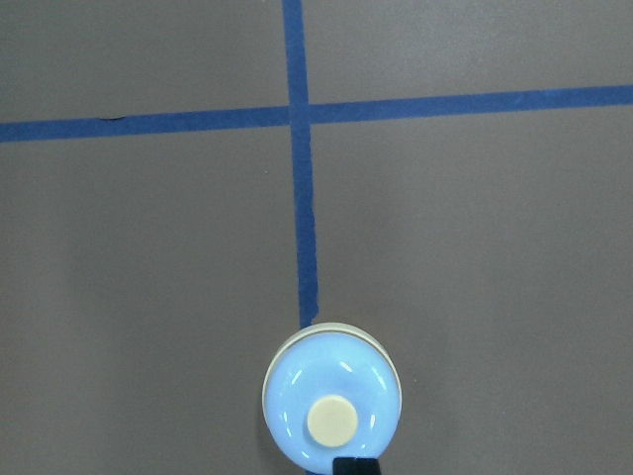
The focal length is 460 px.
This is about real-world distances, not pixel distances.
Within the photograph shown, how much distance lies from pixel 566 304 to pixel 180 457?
0.649ft

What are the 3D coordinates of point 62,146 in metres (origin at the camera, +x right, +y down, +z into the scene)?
(-0.124, -0.044, 0.225)

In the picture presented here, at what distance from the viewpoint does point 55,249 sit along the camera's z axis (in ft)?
0.731

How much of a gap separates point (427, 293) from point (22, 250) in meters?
0.198

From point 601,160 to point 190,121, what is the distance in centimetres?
20.1

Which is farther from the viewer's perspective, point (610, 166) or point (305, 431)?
point (610, 166)

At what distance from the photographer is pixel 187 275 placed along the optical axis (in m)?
0.222

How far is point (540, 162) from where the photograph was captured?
0.728 feet

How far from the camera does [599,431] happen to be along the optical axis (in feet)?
0.708

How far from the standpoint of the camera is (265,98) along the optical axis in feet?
0.738

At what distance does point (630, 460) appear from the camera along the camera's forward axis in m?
0.215

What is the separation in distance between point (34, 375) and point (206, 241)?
10.5 cm

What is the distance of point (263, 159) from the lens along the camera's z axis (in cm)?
22.4

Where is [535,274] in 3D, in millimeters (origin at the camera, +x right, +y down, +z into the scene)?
(106, 18, 220)

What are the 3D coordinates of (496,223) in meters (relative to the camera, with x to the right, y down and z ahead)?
(0.087, -0.007, 0.221)

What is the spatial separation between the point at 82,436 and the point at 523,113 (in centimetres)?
26.4

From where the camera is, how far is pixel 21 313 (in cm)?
22.1

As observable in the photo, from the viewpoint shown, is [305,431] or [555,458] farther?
[555,458]

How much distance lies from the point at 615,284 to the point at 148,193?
9.04 inches

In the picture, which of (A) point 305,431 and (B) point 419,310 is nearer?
(A) point 305,431

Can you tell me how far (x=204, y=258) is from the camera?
0.222 m
